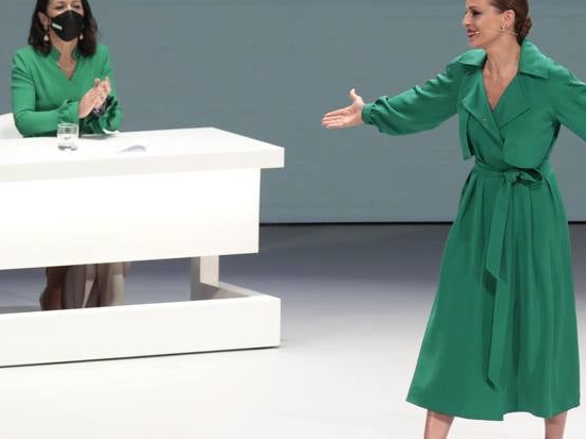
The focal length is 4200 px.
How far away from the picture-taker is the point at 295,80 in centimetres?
2042

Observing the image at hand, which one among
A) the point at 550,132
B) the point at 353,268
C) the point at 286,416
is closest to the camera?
the point at 550,132

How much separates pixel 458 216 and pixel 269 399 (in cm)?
242

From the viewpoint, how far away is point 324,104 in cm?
2054

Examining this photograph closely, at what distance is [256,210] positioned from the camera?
1548cm

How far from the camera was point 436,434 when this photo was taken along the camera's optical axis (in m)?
11.3

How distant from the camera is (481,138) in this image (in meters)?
11.4

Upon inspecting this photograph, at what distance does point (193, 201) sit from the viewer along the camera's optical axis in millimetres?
15324

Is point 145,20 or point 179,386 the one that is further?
point 145,20

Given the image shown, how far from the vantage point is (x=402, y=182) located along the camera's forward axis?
68.0ft

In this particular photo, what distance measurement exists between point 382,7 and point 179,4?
990mm

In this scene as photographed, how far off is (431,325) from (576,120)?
704 mm

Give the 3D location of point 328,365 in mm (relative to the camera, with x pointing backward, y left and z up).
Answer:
(-14819, -124, -514)

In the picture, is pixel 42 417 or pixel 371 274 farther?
pixel 371 274

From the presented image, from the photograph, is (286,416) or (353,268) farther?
(353,268)

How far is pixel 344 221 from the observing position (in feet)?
68.2

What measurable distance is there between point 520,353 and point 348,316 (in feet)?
16.9

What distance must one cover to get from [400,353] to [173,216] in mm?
962

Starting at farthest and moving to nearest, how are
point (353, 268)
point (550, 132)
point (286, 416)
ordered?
point (353, 268) → point (286, 416) → point (550, 132)

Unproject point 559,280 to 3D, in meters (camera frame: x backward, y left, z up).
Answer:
(-11.33, -0.72, -0.16)

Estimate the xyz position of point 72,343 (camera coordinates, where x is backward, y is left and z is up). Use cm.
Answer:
(-1476, 77, -44)

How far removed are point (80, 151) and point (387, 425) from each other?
7.32 ft

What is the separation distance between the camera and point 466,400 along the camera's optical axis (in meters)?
11.3
